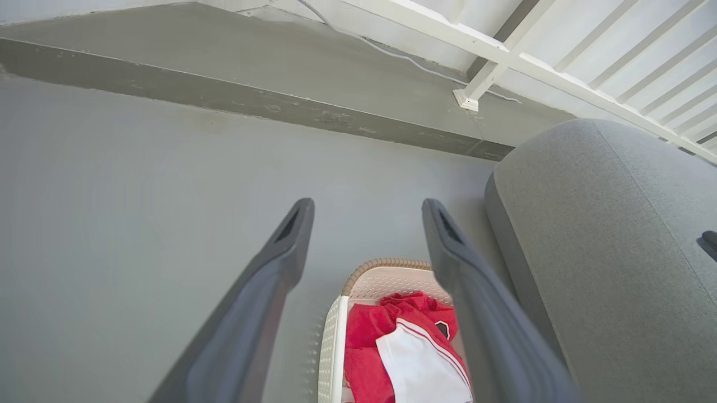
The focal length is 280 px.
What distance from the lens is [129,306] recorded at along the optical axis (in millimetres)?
343

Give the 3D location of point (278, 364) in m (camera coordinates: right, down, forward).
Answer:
(-0.110, 0.237, 0.371)

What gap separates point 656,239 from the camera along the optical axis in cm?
36.6

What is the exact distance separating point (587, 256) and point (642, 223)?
0.088 metres

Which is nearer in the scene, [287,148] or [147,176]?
[147,176]

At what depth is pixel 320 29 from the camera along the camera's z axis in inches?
28.23

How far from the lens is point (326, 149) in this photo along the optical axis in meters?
0.609

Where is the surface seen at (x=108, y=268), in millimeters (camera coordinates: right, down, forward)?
(-335, 102, 353)

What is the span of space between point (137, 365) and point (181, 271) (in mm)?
121

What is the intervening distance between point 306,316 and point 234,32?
1.934ft

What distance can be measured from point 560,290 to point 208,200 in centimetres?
61.6

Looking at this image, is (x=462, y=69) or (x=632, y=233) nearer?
(x=632, y=233)

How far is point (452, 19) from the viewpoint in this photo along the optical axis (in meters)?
0.592

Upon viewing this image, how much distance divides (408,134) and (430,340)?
18.48 inches

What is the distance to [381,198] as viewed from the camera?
59.9cm

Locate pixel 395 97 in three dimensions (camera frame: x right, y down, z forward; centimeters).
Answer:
(9.5, -24.3, 68.8)

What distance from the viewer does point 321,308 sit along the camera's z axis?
16.98 inches

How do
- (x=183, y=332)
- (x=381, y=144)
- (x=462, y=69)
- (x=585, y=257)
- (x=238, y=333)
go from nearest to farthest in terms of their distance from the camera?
(x=238, y=333) < (x=183, y=332) < (x=585, y=257) < (x=381, y=144) < (x=462, y=69)

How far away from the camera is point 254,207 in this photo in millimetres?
478

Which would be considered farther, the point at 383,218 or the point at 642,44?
the point at 642,44

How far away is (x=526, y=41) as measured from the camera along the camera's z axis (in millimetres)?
652

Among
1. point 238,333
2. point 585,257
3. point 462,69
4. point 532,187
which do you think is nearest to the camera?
point 238,333

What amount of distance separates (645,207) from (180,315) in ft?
2.246
